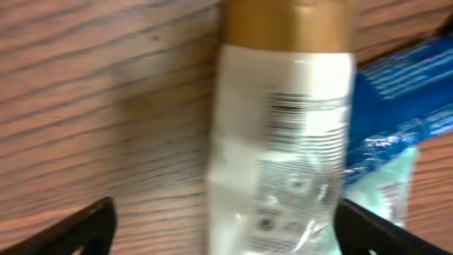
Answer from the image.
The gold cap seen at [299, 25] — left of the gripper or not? no
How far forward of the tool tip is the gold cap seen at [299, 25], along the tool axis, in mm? Roughly 25 millimeters ahead of the tips.
